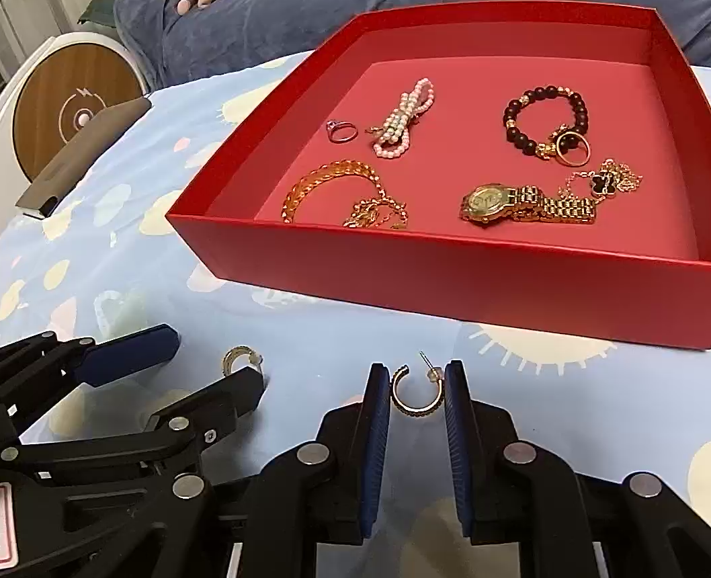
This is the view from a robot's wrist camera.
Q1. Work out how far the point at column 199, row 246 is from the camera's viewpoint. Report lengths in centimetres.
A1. 19.4

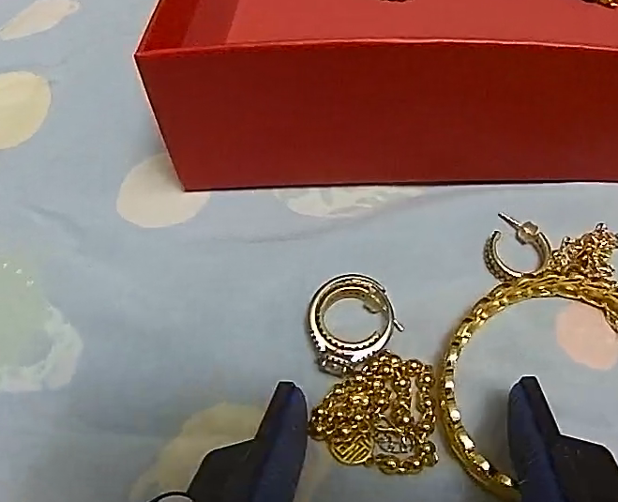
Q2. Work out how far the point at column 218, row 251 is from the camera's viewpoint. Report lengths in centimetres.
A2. 15.4

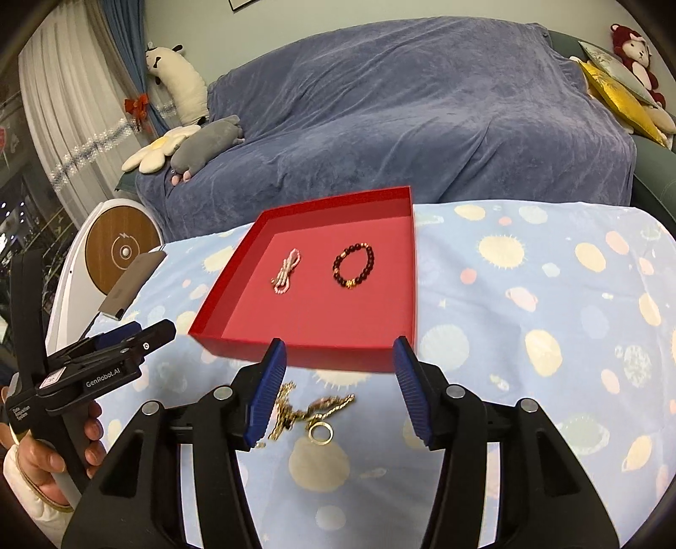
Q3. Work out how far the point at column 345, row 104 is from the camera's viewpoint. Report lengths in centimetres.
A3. 95.9

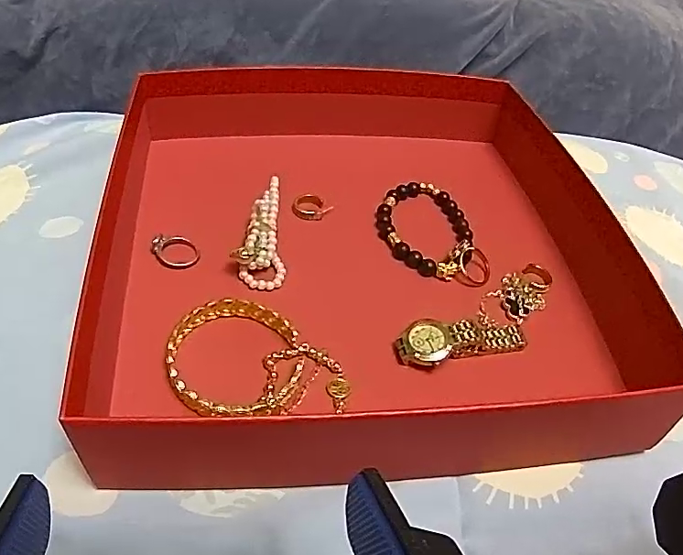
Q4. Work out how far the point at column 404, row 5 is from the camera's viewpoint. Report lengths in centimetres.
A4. 74.6

